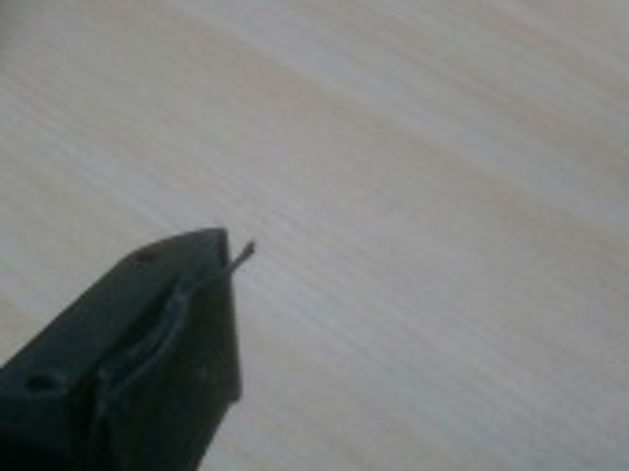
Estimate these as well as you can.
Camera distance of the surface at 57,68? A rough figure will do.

Around 9in

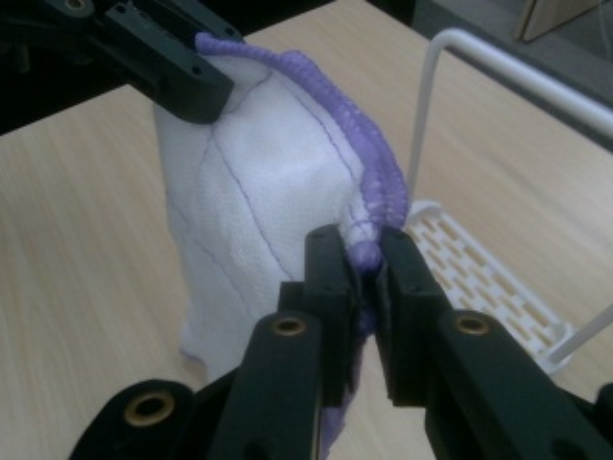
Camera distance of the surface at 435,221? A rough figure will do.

Around 14in

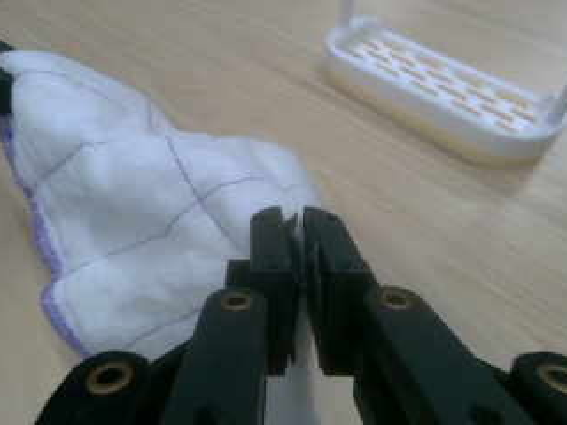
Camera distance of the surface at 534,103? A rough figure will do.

Around 10in

